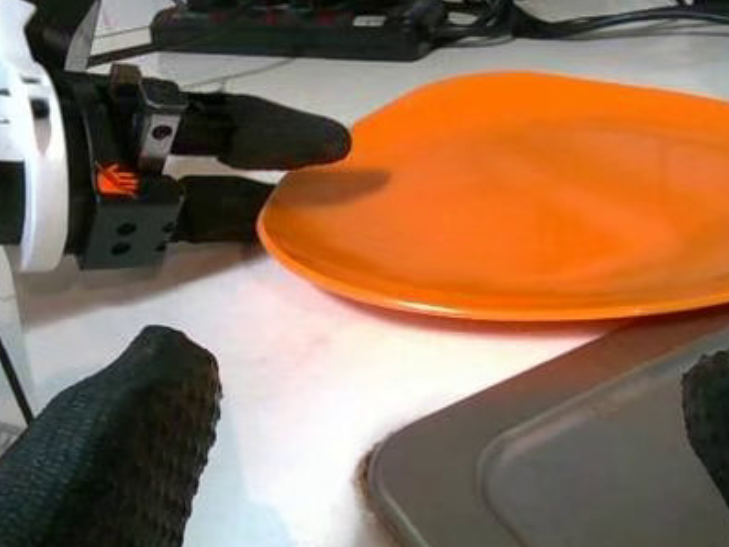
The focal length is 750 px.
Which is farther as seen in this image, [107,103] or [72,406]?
[107,103]

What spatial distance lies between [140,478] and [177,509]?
0.01 m

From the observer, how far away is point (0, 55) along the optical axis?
0.24 m

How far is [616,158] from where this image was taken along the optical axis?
0.31 m

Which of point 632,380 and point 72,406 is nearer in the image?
point 72,406

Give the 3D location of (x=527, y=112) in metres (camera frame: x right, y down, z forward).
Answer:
(0.082, -0.080, 0.365)

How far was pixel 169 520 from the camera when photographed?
80 millimetres

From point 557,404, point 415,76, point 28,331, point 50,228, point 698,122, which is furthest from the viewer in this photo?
point 415,76

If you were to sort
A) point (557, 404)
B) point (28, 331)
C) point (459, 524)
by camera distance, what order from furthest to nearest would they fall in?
point (28, 331)
point (557, 404)
point (459, 524)

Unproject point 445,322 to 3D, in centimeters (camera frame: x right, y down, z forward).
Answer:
(2.6, 1.6, 23.2)

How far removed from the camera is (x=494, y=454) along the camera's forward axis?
17.3 cm

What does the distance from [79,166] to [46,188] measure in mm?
13

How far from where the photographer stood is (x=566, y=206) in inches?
10.99

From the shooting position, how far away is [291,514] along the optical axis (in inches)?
6.88

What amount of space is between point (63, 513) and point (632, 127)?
325 millimetres

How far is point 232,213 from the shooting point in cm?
28.1

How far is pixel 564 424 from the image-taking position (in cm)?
17.9

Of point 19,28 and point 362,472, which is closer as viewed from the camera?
point 362,472

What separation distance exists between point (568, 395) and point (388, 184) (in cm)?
15.4

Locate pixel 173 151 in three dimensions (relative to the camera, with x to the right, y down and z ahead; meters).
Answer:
(-0.064, -0.041, 0.255)

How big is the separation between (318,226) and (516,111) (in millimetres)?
141

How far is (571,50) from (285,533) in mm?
413

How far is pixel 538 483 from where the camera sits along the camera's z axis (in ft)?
0.54
